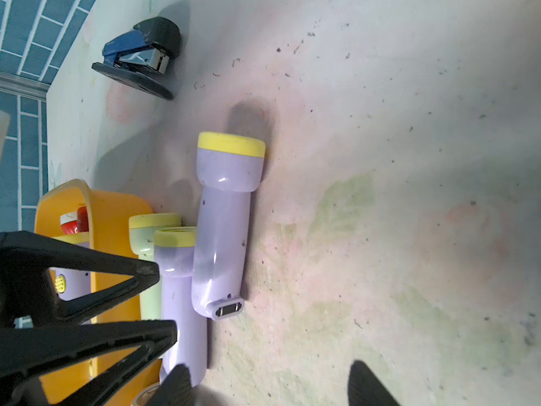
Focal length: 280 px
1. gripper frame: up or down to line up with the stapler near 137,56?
In the gripper frame, the vertical direction toward the stapler near 137,56 is up.
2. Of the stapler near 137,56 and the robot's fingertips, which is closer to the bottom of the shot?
The robot's fingertips are closer to the bottom edge than the stapler near 137,56.
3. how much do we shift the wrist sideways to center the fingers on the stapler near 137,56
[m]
Roughly 0.132 m to the left for the stapler near 137,56.
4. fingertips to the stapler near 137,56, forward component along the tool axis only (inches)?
I'd say 10.5 in.
